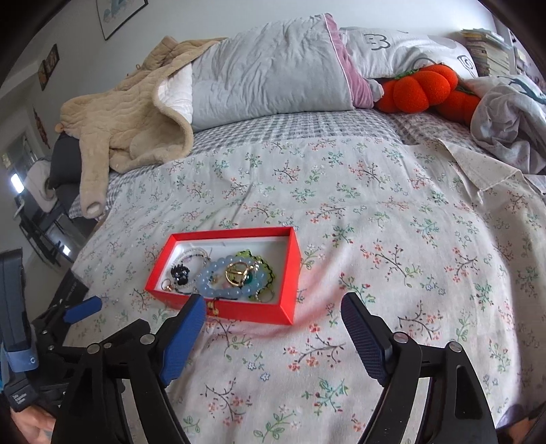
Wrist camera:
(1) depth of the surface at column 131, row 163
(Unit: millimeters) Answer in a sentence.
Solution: The distance between the lens and the surface at column 131, row 163 is 671 mm.
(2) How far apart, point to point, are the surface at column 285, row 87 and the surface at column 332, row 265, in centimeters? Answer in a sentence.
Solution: The surface at column 285, row 87 and the surface at column 332, row 265 sit about 57.5 cm from each other.
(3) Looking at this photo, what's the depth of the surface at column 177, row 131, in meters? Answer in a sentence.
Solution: Seen from the camera, the surface at column 177, row 131 lies at a depth of 0.613 m.
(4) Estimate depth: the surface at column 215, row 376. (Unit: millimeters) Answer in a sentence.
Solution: From the viewpoint of this photo, the surface at column 215, row 376 is 185 mm away.
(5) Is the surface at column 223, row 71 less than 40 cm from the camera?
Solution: No
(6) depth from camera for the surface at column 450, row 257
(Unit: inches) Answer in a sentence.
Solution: Seen from the camera, the surface at column 450, row 257 lies at a depth of 7.9 in.
